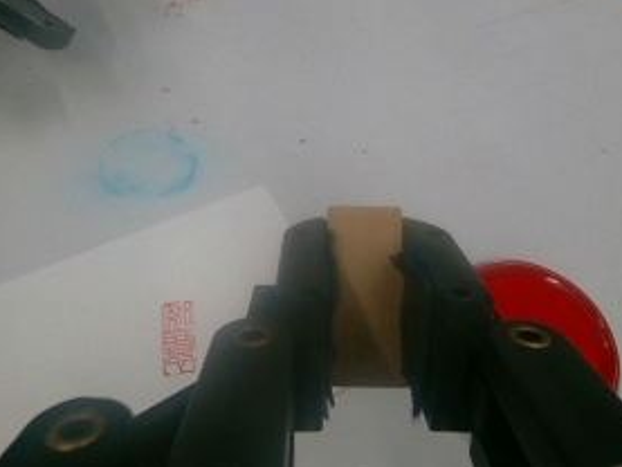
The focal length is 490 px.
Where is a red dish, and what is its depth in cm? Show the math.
Pixel: (535, 297)
Opposite edges: (484, 265), (616, 350)
Size in the image = sqrt((616 - 484)^2 + (350 - 265)^2) = 157 px
True size: about 6.5 cm
Depth = focal length * true size / size in the image = 490 * 6.5 / 157 = 20.3 cm
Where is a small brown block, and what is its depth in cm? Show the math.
Pixel: (364, 227)
Opposite edges: (364, 206), (369, 384)
Size in the image = sqrt((369 - 364)^2 + (384 - 206)^2) = 178 px
True size: about 3.6 cm
Depth = focal length * true size / size in the image = 490 * 3.6 / 178 = 9.9 cm
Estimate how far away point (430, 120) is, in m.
0.282
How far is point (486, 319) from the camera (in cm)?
7.7
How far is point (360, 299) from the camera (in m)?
0.097
